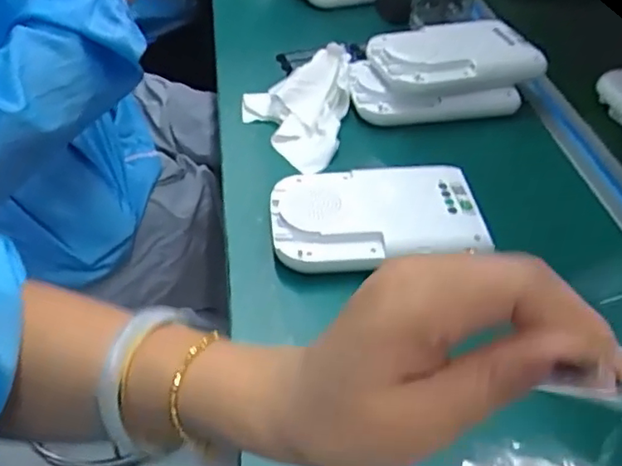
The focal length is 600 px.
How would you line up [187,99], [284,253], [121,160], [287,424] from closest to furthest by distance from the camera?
1. [287,424]
2. [284,253]
3. [121,160]
4. [187,99]

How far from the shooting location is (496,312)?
184 mm

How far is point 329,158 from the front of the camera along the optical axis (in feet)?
1.71

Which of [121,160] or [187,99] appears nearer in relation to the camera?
[121,160]

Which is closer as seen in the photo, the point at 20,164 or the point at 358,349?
the point at 358,349

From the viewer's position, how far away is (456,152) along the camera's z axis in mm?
575

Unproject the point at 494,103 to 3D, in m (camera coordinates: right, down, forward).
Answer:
(0.167, -0.118, 0.548)

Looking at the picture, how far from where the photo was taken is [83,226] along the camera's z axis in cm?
69.7

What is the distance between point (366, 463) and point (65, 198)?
579 mm

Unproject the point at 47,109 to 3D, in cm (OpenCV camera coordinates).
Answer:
(-22.6, -10.6, 51.7)

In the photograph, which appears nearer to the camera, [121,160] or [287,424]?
[287,424]

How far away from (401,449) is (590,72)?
1.666ft

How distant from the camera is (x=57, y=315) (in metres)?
0.30

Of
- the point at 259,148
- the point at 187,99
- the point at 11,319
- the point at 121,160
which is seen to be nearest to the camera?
the point at 11,319

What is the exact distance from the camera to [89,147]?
0.73 meters

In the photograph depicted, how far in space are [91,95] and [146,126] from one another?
281 mm

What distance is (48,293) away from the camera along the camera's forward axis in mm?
302

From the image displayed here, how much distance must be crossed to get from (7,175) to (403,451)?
48.2 cm

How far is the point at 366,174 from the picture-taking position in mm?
463

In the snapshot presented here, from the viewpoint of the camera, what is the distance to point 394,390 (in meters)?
0.20

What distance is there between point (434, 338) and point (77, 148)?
63.4 cm

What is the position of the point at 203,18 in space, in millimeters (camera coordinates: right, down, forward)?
(-175, -348, 980)

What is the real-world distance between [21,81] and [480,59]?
390 millimetres
